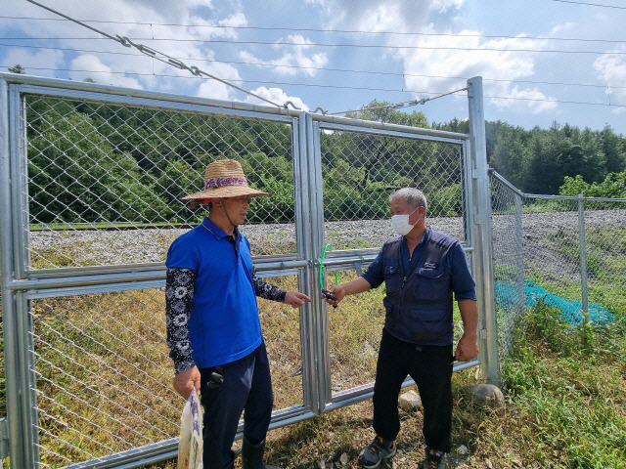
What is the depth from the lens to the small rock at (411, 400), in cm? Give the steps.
Edges: (399, 400), (420, 400)
Actual size across the view ≈ 19.2 cm
Size in the image = 420 - 399 = 21 px
Focal length ≈ 340 px
Distance from the camera = focal length × actual size / size in the image = 340 × 19.2 / 21 = 310.9 cm
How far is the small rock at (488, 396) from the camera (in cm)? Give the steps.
Edges: (470, 396), (503, 396)
Actual size across the view ≈ 29.1 cm
Size in the image = 503 - 470 = 33 px
Distance from the camera = focal length × actual size / size in the image = 340 × 29.1 / 33 = 299.8 cm
